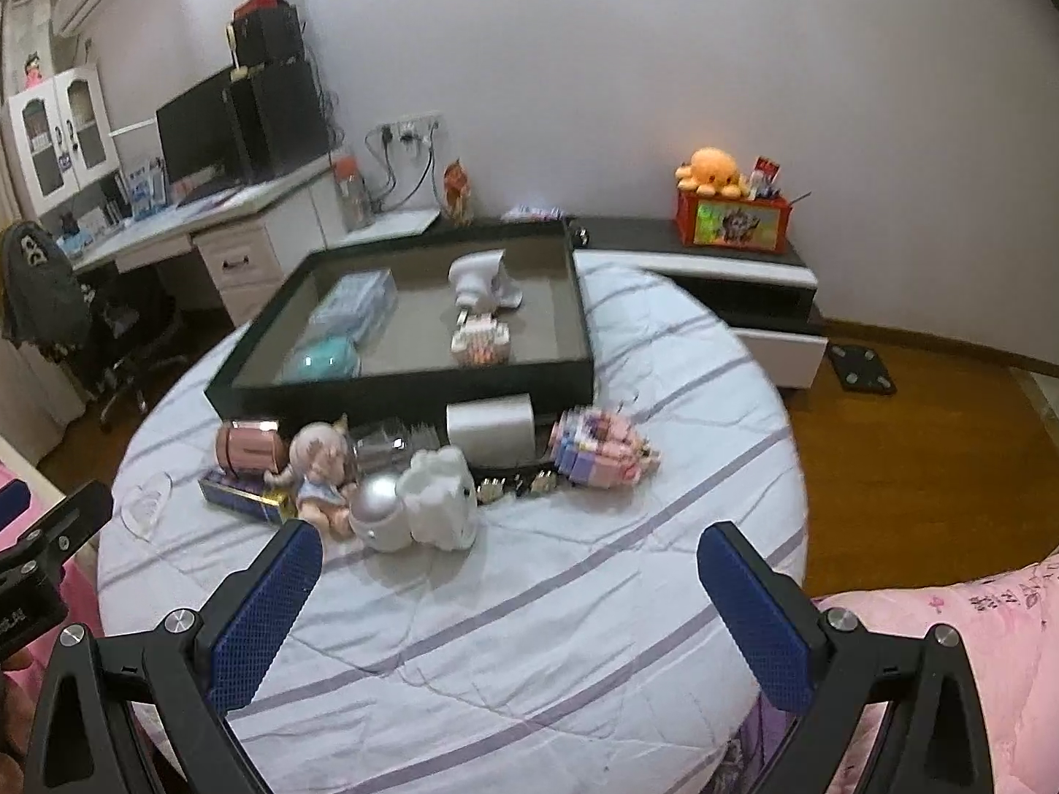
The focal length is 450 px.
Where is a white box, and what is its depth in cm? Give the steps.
Pixel: (488, 424)
Endpoints: (449, 440), (534, 429)
Apparent size = sqrt((534 - 449)**2 + (440 - 429)**2) = 86 px
Real size ~ 4.9 cm
Depth = focal length * real size / apparent size = 450 * 4.9 / 86 = 25.6 cm
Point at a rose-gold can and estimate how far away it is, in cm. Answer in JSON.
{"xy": [247, 446], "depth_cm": 25.8}
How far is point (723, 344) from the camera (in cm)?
33.1
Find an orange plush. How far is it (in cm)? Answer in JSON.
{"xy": [712, 167], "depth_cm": 100.2}
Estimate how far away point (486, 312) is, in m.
0.38
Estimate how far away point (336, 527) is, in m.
0.24
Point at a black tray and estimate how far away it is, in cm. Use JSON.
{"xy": [398, 399], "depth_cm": 27.4}
